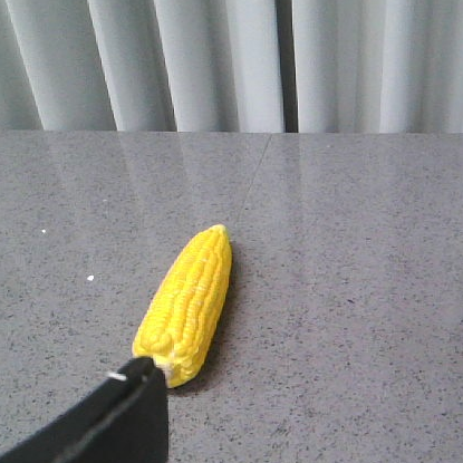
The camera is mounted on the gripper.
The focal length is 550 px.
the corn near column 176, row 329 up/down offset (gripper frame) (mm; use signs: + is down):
109
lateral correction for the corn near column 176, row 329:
left
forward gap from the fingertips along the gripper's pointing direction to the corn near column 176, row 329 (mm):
218
